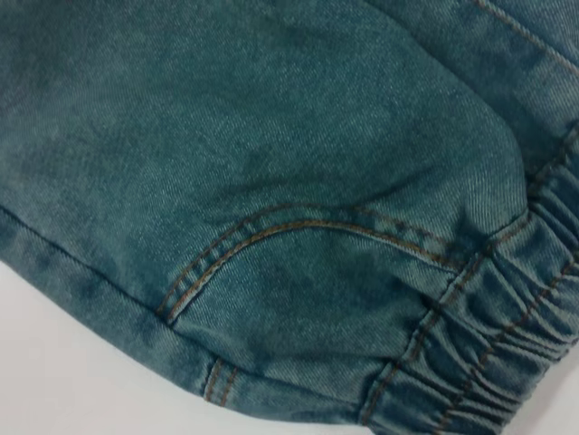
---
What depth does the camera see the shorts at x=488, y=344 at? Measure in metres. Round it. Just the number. 0.19
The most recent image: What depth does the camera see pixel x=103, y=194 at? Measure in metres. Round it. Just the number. 0.21
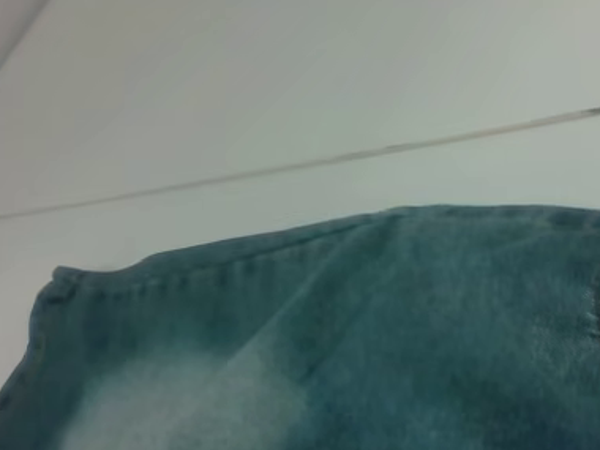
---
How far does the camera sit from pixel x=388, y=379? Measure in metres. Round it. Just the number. 0.37
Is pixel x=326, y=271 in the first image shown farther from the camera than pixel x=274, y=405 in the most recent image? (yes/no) no
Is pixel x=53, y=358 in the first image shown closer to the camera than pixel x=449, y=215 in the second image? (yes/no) yes
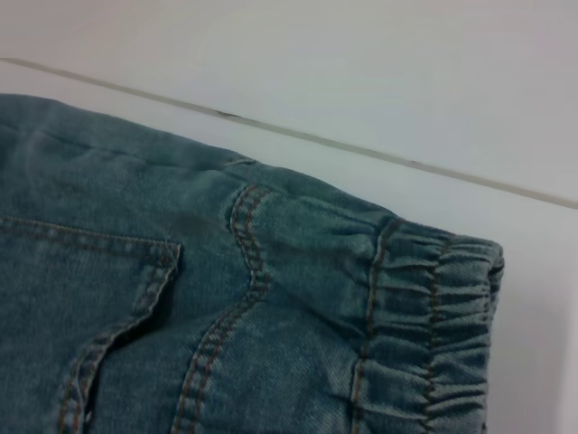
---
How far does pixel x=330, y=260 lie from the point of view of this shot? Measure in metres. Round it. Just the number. 0.22
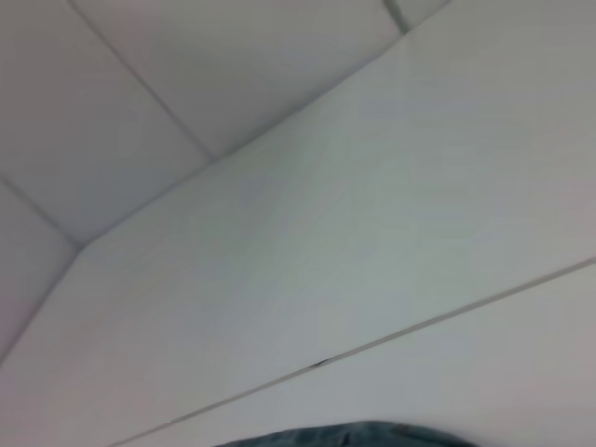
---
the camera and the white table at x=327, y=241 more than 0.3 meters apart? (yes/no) yes
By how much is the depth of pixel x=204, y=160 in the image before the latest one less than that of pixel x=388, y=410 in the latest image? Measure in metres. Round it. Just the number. 0.09
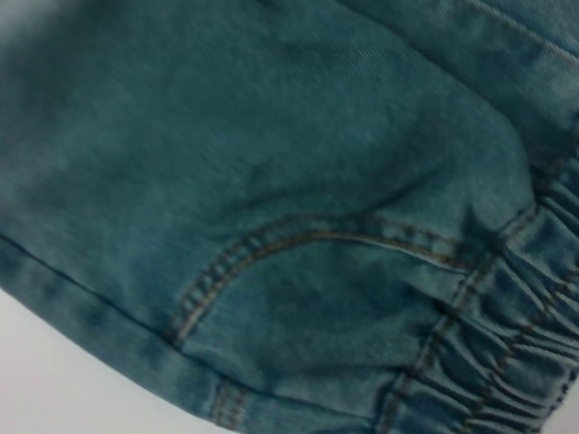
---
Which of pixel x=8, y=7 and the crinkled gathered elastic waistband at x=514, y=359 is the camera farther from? pixel x=8, y=7
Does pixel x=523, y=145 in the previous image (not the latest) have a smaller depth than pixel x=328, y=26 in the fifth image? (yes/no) no
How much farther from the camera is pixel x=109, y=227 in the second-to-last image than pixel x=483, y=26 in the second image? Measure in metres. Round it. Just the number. 0.59
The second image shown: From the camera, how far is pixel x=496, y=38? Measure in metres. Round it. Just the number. 0.49
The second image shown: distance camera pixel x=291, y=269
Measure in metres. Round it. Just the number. 0.46
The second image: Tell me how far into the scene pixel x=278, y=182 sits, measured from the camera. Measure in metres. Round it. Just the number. 0.54
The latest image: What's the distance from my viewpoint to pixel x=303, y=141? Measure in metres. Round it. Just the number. 0.24
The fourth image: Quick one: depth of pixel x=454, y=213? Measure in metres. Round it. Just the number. 0.44
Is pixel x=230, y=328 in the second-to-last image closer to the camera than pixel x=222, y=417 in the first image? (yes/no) no
